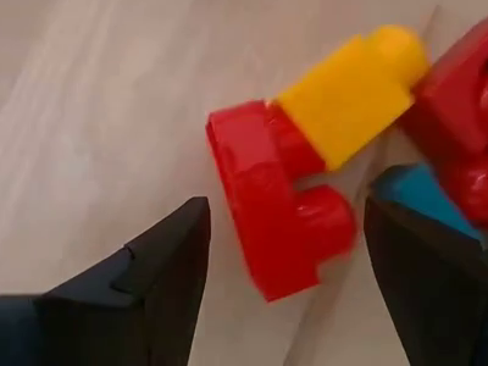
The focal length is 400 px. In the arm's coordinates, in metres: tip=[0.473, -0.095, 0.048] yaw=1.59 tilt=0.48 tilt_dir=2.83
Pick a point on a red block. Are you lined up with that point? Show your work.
Red block: pixel (275, 214)
Where the gripper would land: (268, 215)
Error right in the image ≈ 0.003 m
Error up in the image ≈ 0.000 m
Image right, in the arm's axes = (cos(yaw), sin(yaw)) = (cos(1.59), sin(1.59)) = (-0.019, 1.000)
Image up, in the arm's axes = (-sin(yaw), cos(yaw)) = (-1.000, -0.019)
Move = error right · image right + error up · image up = 0.003 · (-0.019, 1.000) + 0.000 · (-1.000, -0.019) = (0.000, 0.003) m
New position = tip + move = (0.473, -0.095) + (0.000, 0.003) = (0.473, -0.092) m
Length of the move = √(0.000² + 0.003²) = 0.003 m
Lined up (within 0.02 m)? 0.003 < 0.02, so yes
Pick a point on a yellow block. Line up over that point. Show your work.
Yellow block: pixel (348, 92)
Where the gripper would land: (268, 215)
Error right in the image ≈ 0.028 m
Error up in the image ≈ 0.040 m
Image right, in the arm's axes = (cos(yaw), sin(yaw)) = (cos(1.59), sin(1.59)) = (-0.019, 1.000)
Image up, in the arm's axes = (-sin(yaw), cos(yaw)) = (-1.000, -0.019)
Move = error right · image right + error up · image up = 0.028 · (-0.019, 1.000) + 0.040 · (-1.000, -0.019) = (-0.041, 0.027) m
New position = tip + move = (0.473, -0.095) + (-0.041, 0.027) = (0.432, -0.068) m
Length of the move = √((-0.041)² + 0.027²) = 0.049 m
Lined up before moving (within 0.02 m)? 0.049 ≥ 0.02, so no
